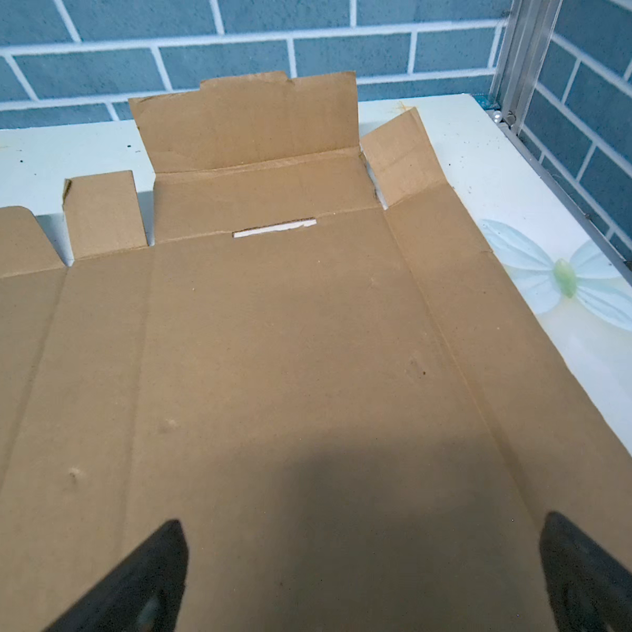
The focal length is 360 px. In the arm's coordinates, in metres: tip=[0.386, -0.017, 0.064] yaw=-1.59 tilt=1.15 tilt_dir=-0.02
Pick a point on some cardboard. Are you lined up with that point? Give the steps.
Cardboard: pixel (315, 389)
Spot straight below the gripper: (355, 566)
Gap right in the image ≈ -0.019 m
Gap up in the image ≈ 0.070 m
Image right, in the arm's axes = (cos(yaw), sin(yaw)) = (cos(-1.59), sin(-1.59)) = (-0.019, -1.000)
Image up, in the arm's axes = (-sin(yaw), cos(yaw)) = (1.000, -0.019)
Move = gap right × image right + gap up × image up = -0.019 × (-0.019, -1.000) + 0.070 × (1.000, -0.019) = (0.070, 0.018) m
New position = tip + move = (0.386, -0.017) + (0.070, 0.018) = (0.456, 0.001) m
Distance to move = √(0.070² + 0.018²) = 0.072 m
Lined up (within 0.02 m)? 0.072 ≥ 0.02, so no
